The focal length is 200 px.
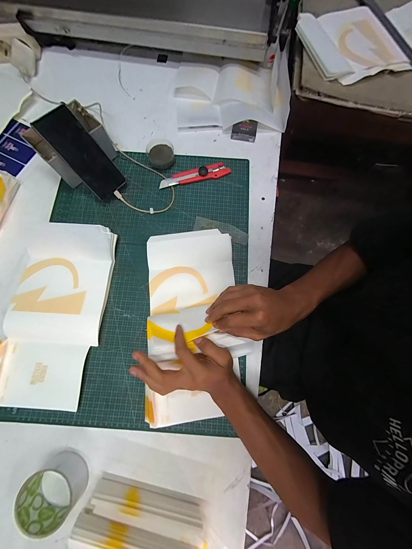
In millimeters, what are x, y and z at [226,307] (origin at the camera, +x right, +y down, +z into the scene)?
(31, 50, 305)

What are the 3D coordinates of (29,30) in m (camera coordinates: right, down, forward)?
(-0.492, -0.684, 0.562)

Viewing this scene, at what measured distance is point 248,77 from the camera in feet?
1.804

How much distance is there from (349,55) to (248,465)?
87.6cm

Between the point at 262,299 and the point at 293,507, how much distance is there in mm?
326

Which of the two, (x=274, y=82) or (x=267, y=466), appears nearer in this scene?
(x=267, y=466)

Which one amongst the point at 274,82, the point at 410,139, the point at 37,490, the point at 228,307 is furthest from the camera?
the point at 274,82

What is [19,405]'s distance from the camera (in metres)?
0.363

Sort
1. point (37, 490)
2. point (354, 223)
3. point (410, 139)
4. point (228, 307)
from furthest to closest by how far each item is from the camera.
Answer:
1. point (354, 223)
2. point (410, 139)
3. point (37, 490)
4. point (228, 307)

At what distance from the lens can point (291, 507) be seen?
310 mm

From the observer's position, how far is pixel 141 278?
0.426m

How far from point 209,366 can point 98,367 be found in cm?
23.2

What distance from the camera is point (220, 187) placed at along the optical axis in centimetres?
48.0

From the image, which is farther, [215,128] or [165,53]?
[165,53]

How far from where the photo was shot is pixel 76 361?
382 mm

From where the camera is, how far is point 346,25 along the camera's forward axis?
462mm

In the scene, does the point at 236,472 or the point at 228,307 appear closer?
the point at 228,307

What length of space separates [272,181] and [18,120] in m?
0.678

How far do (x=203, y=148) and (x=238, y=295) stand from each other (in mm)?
415

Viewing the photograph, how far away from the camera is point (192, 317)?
0.345 metres

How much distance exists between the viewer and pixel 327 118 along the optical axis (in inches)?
19.05

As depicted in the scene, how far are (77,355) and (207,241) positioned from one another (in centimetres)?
33.7

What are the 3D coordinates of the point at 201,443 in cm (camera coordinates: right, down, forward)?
(-0.8, 30.0, 35.6)
